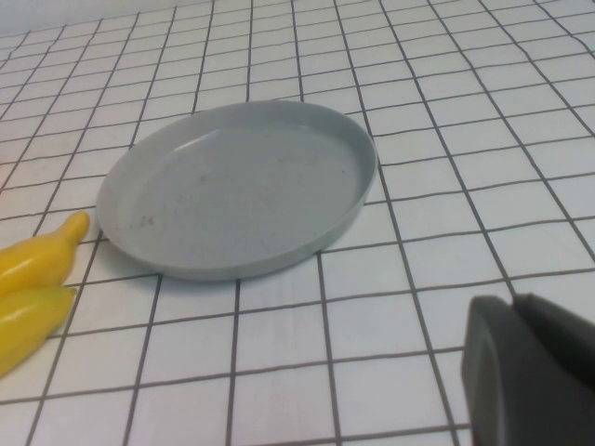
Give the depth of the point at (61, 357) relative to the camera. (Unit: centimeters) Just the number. 30.5
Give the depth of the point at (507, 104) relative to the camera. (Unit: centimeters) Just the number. 43.9
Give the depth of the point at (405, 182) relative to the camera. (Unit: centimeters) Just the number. 38.1
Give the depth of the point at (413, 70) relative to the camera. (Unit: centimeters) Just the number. 50.6
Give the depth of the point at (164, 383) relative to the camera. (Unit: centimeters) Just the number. 28.3
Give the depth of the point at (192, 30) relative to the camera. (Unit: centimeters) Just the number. 65.9
